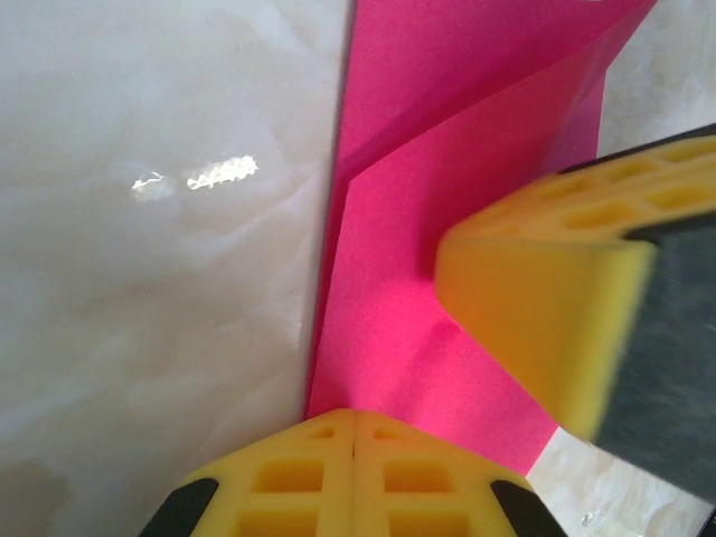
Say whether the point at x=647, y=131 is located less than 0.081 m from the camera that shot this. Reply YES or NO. NO
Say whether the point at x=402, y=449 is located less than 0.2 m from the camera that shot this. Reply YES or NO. YES
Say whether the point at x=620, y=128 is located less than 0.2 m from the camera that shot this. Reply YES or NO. YES
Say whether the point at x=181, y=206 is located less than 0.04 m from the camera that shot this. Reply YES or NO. NO
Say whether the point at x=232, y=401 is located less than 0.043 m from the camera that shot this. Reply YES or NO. NO
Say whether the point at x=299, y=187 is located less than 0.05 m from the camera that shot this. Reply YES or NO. NO
